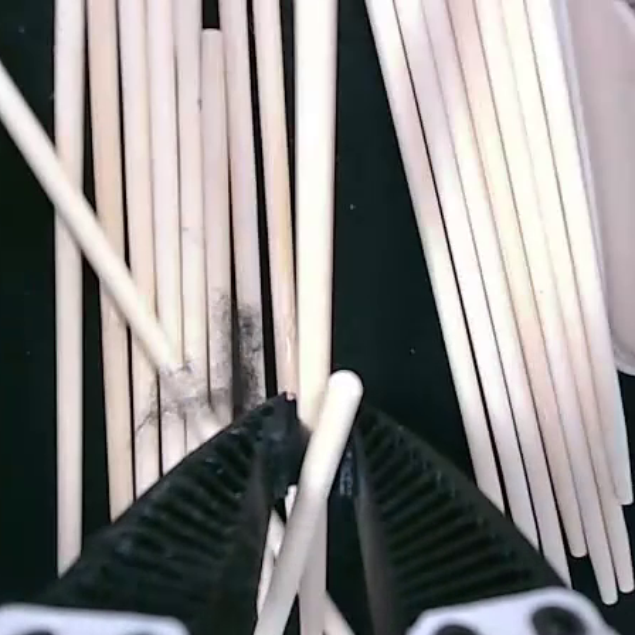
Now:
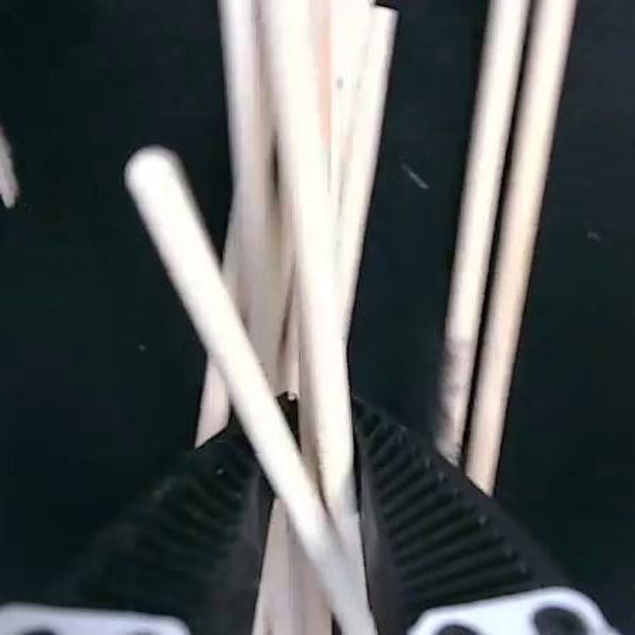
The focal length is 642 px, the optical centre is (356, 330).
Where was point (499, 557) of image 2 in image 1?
on the gripper
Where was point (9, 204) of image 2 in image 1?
out of view
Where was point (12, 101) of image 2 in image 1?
out of view
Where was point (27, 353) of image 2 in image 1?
out of view
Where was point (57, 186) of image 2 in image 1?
out of view
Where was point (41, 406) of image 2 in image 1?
out of view
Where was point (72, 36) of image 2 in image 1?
out of view
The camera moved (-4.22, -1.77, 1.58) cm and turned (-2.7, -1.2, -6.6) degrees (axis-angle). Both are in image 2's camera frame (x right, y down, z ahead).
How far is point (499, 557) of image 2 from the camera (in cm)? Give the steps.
Match in image 1: it moves with the camera, so can't triangulate
Estimated depth ≈ 9.1 cm
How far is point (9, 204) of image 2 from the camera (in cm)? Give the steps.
Match in image 1: out of view, so can't triangulate
Estimated depth ≈ 12.7 cm
